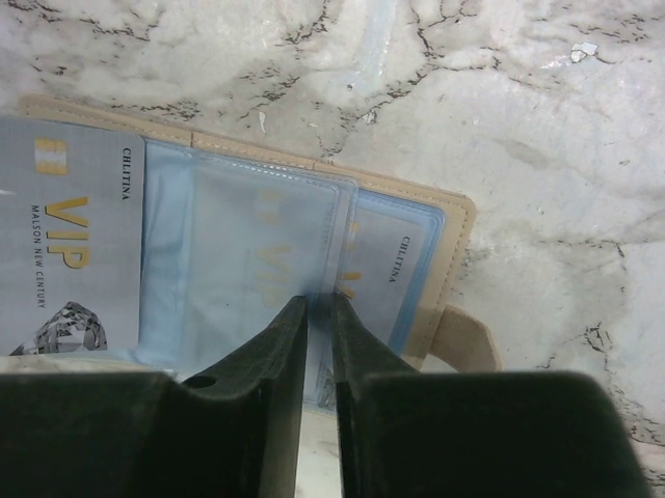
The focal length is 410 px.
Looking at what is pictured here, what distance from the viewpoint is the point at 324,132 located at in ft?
0.451

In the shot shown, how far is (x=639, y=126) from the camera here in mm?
129

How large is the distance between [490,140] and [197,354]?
0.135 metres

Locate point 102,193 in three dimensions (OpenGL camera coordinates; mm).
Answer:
(-80, 20, -139)

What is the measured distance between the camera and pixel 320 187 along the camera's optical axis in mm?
138

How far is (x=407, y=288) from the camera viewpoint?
5.81 inches

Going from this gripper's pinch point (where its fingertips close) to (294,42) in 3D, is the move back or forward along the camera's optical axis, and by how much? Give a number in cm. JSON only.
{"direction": "back", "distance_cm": 2.0}

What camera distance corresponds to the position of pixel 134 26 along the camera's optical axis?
13.1cm

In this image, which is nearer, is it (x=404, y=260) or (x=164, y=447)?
(x=164, y=447)

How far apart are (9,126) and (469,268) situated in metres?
0.160

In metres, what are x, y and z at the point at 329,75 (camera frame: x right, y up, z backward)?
(-0.002, 0.057, -0.131)

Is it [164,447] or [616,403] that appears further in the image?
[616,403]

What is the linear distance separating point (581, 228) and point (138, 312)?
16.6 centimetres

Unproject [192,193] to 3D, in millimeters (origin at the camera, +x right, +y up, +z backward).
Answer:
(-50, 20, -142)

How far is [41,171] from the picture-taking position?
13.2 cm

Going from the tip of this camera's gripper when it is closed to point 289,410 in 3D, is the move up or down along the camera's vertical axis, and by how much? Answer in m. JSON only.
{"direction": "down", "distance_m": 0.018}

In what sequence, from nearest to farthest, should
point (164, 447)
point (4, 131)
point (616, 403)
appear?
point (164, 447)
point (4, 131)
point (616, 403)

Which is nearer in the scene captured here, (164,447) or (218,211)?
(164,447)

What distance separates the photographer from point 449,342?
15.3 centimetres

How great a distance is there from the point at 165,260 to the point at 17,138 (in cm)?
5.9

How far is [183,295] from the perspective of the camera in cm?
15.5

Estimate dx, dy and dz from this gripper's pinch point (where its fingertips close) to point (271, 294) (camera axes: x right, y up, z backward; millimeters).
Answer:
(-17, 4, -2)

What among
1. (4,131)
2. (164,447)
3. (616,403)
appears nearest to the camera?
(164,447)

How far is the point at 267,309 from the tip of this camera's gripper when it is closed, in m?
0.020

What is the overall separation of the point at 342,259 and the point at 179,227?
6.0 centimetres

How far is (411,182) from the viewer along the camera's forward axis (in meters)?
0.141
